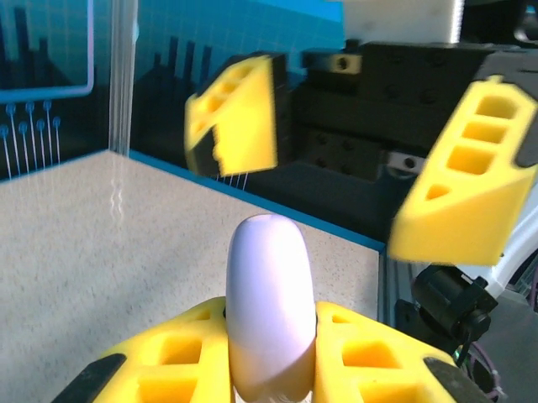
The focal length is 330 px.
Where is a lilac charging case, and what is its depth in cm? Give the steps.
Location: (267, 311)
Opposite edges: (225, 308), (315, 308)
Size in the image = 315 − 225 = 90 px
True size ≈ 1.9 cm
Depth = focal length × true size ÷ size in the image = 330 × 1.9 ÷ 90 = 7.0 cm
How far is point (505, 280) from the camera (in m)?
0.372
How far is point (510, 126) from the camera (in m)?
0.090
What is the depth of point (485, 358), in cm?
47.3
